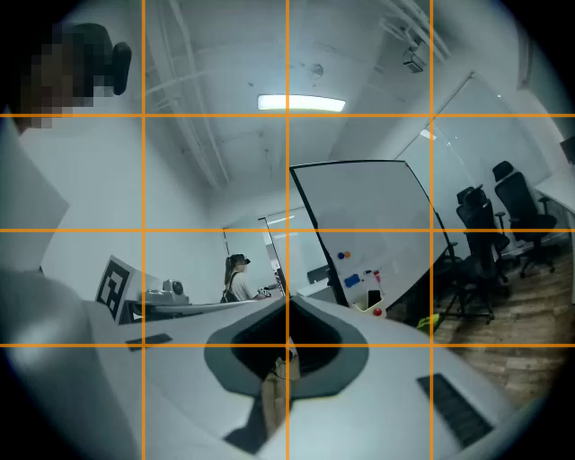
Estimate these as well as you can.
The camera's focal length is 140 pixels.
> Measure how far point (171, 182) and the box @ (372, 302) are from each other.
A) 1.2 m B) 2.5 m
B)
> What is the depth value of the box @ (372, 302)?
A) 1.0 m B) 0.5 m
B)
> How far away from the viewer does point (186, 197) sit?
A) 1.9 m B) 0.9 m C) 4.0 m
A)
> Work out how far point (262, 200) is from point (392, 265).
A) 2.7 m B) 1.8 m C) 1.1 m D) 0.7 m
A)
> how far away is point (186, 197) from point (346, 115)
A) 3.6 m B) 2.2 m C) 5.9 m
A)
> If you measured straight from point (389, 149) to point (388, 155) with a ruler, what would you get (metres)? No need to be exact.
0.1 m
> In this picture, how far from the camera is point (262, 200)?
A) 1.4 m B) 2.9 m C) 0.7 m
B)
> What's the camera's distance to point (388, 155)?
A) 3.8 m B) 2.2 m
B)
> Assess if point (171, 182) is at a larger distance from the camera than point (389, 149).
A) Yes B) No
B)
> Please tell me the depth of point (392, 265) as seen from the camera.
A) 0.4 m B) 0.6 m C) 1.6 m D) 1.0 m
B)
